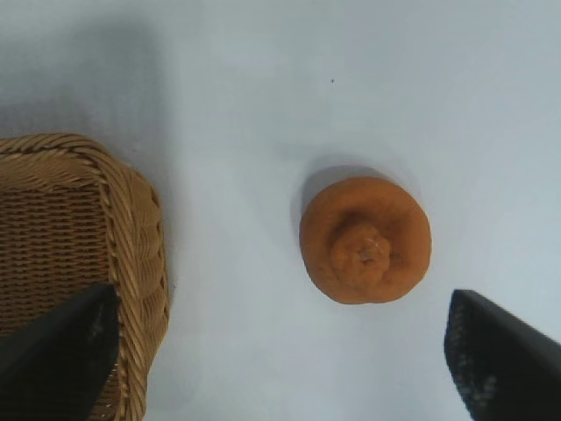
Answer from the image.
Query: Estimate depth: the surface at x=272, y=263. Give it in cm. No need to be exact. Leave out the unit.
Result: 33
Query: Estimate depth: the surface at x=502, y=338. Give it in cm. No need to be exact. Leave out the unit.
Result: 10
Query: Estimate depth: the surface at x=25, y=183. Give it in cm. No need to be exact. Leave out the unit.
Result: 34
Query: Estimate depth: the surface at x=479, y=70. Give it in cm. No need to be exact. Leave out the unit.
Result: 30
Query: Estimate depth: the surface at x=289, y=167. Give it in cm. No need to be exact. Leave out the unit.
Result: 33
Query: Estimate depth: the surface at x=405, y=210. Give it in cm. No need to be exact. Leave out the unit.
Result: 29
